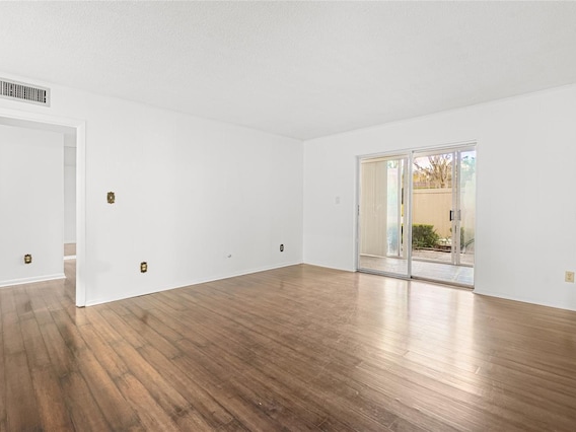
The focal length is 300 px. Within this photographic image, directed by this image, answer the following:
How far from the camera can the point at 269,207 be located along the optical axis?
5.88 metres

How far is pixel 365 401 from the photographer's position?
6.17 feet

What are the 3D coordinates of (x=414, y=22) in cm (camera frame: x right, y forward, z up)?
(95, 227, 145)

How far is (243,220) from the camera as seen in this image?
545cm

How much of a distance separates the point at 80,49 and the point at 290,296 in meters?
3.48

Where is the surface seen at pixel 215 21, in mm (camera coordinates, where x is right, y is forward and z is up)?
(-543, 2274, 1455)

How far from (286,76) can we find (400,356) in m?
2.89

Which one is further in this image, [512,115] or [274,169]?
[274,169]

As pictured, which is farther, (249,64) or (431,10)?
(249,64)

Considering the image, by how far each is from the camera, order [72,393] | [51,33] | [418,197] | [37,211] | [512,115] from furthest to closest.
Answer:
[418,197] → [37,211] → [512,115] → [51,33] → [72,393]

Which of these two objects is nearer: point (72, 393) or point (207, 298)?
point (72, 393)

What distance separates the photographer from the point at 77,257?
12.1 ft

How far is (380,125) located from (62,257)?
19.5 feet

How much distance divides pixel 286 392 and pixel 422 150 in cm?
426

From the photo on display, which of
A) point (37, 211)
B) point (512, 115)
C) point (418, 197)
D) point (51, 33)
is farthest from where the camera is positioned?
point (418, 197)

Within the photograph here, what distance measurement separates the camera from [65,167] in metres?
8.24

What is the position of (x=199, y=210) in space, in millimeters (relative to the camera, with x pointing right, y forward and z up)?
(-1403, 4801, 88)

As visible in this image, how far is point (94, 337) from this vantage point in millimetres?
2809

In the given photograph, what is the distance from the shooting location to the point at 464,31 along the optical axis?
2.39m

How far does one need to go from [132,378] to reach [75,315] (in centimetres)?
178

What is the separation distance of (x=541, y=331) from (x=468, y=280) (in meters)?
2.01

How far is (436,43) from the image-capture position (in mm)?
2559

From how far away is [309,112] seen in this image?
14.9 feet
